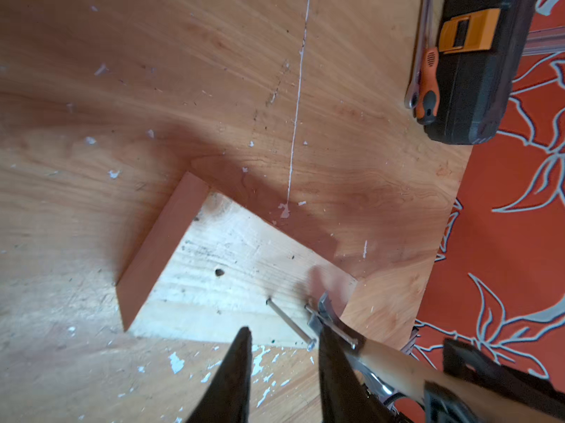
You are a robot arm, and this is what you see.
Input: is the spot at pixel [245, 343] more distant from the lens than the pale wood block at [235, 279]
True or false?
Output: False
Input: is the spot at pixel [379, 262] more distant from the lens than the nail at [291, 324]
True or false?
Output: True
Input: is the spot at pixel [458, 311] more distant from the lens than the spot at pixel [230, 399]
True or false?
Output: True
Input: is the spot at pixel [71, 150] more distant from the lens than the spot at pixel [250, 154]
True or false?
Output: False
Input: Estimate how far the pale wood block at [235, 279] lies from the nail at [291, 324] in the physical scene. (in m)
Output: 0.07 m
